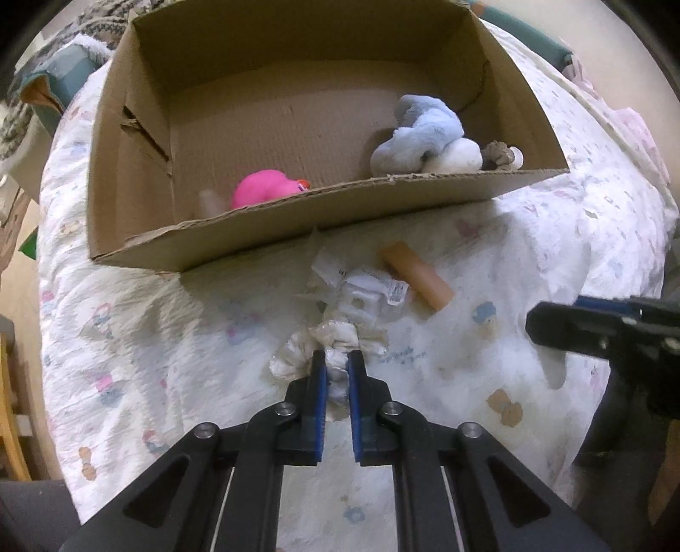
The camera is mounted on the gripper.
Between the pink toy near (263, 193) and the small brown plush near (503, 155), the distance is 19.4 centimetres.
Between the point at (515, 240) and the printed quilt near (149, 339), the distance is 27.0 centimetres.
Between the tan cylinder near (418, 276) and the cream frilly cloth near (335, 339), the distance is 6.6 centimetres.
Between the point at (236, 158) and the point at (117, 288), the distance is 12.8 centimetres.
Between the point at (341, 364) and the point at (226, 89), the distance is 23.7 centimetres.
Between the point at (258, 375) and the point at (550, 203), the distance is 31.9 centimetres.
When the cream frilly cloth near (335, 339) and the point at (550, 203) are compared by distance to the camera, the closer is the cream frilly cloth near (335, 339).
